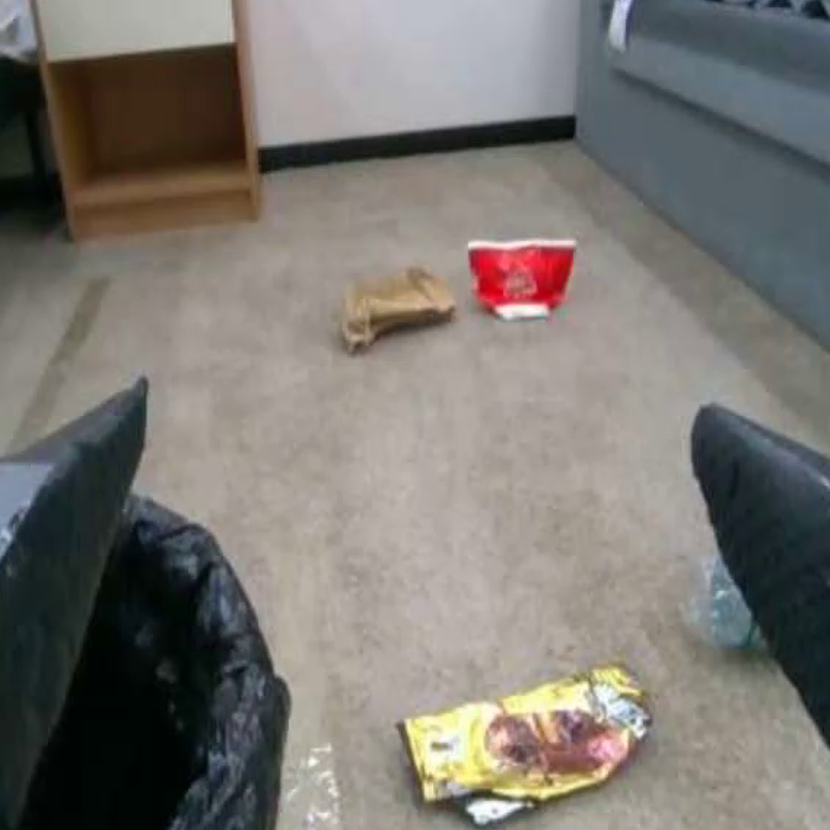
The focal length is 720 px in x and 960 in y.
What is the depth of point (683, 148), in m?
1.290
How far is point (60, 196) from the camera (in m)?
1.763
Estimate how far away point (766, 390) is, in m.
0.918
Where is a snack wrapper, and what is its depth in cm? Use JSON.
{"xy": [511, 753], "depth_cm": 53.8}
